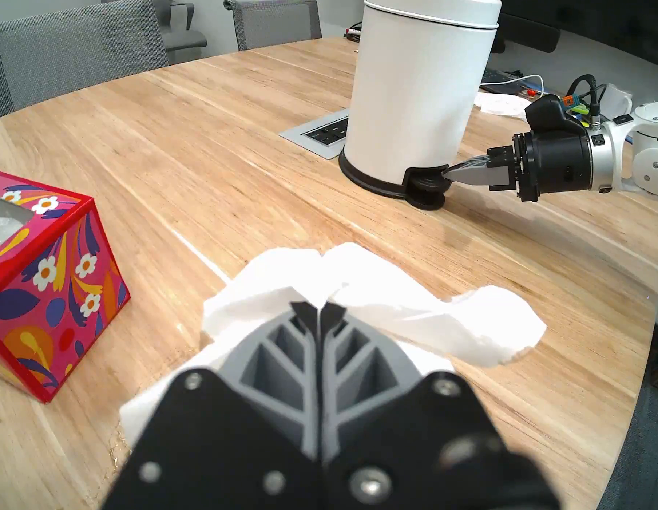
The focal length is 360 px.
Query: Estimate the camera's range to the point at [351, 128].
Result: 50cm.
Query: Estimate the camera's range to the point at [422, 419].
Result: 7cm.
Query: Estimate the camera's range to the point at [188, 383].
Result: 8cm.
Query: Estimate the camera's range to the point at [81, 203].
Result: 24cm.
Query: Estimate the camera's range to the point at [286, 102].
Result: 72cm.
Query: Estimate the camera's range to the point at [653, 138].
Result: 31cm.
